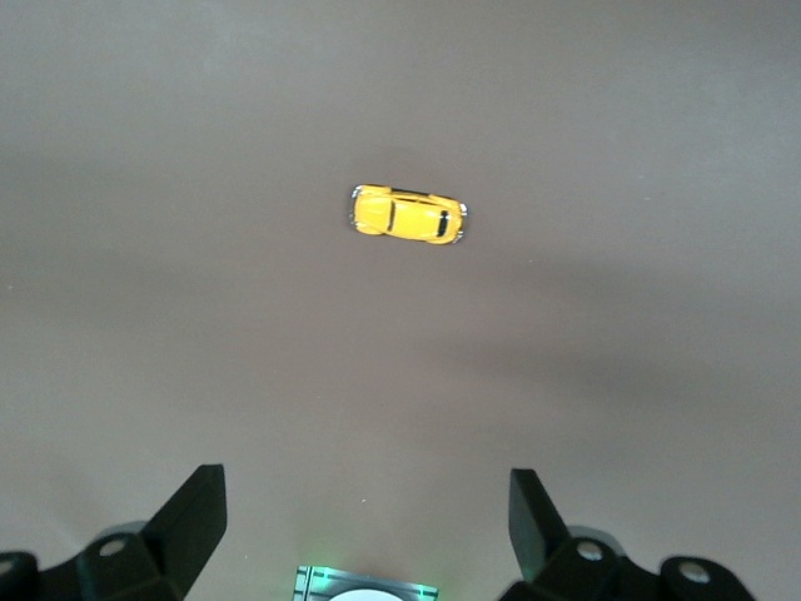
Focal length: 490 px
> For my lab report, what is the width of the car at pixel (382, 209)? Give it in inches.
The car at pixel (382, 209): about 1.8 in.
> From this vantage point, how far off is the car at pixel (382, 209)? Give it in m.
0.461 m from the camera.
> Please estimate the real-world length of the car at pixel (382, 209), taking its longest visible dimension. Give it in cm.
It's 11.3 cm long.
